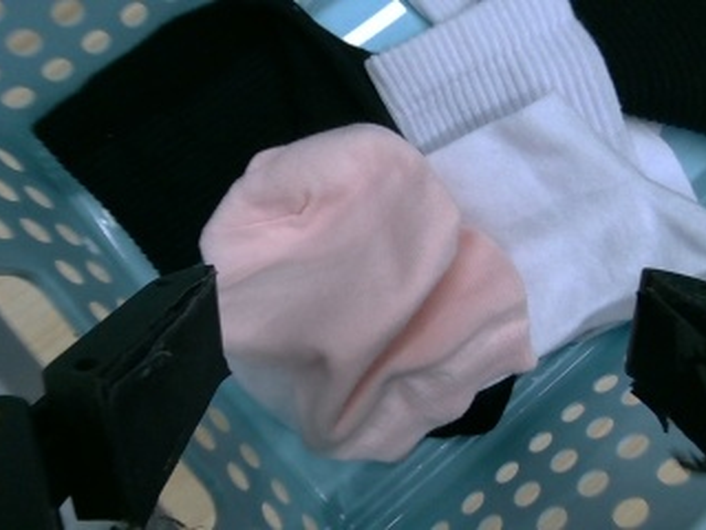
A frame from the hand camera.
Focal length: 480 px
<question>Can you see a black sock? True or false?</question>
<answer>True</answer>
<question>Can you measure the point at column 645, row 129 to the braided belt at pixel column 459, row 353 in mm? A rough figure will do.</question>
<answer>Not in view</answer>
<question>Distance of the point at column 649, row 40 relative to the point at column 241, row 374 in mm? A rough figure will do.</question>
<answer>Roughly 178 mm</answer>
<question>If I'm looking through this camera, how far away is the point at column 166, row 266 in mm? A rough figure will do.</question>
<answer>Roughly 170 mm</answer>
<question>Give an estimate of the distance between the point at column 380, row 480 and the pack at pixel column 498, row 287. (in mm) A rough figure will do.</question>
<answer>No pack visible</answer>
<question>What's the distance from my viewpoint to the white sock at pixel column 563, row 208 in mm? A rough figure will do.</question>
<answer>Roughly 153 mm</answer>
